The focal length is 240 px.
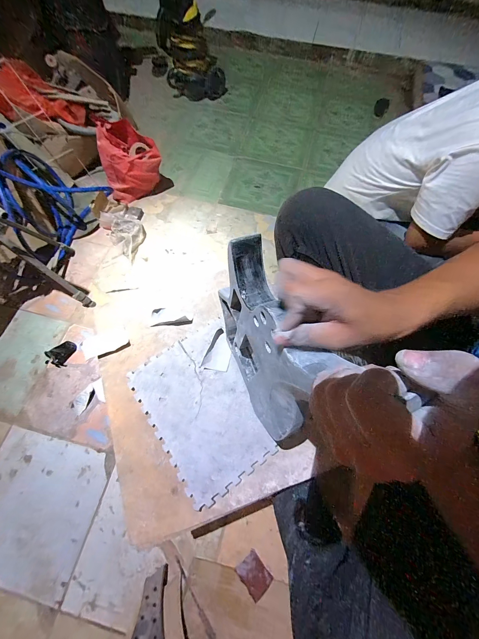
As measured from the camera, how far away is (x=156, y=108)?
153.2 cm

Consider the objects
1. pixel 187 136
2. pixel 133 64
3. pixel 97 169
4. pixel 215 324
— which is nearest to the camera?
pixel 215 324

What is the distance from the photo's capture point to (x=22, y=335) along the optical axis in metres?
0.99

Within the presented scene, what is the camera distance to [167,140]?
1.43 metres

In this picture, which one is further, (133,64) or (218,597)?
(133,64)

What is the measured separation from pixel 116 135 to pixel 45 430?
1213 mm

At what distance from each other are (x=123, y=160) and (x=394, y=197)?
1.07 metres

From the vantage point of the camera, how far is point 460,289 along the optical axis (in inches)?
9.78

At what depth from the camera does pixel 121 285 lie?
1.08 meters

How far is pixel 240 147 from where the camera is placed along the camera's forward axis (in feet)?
4.67

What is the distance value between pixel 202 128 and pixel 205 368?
159.5 centimetres

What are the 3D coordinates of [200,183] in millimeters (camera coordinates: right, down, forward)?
(-213, -738, 1330)

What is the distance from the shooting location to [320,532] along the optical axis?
0.41m

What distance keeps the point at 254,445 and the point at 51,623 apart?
0.84 meters

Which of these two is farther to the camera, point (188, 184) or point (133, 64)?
point (133, 64)

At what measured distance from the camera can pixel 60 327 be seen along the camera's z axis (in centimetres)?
99.4

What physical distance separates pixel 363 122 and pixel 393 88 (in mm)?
219

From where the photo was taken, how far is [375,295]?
9.86 inches

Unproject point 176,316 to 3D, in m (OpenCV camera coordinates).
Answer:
(-0.266, -0.013, 1.037)

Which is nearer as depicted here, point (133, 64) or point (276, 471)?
point (276, 471)

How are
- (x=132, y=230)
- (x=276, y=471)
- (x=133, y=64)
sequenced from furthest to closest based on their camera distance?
1. (x=133, y=64)
2. (x=132, y=230)
3. (x=276, y=471)

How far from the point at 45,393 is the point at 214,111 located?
5.870ft

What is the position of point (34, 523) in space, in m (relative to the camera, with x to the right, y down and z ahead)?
(-0.649, 0.647, 0.776)
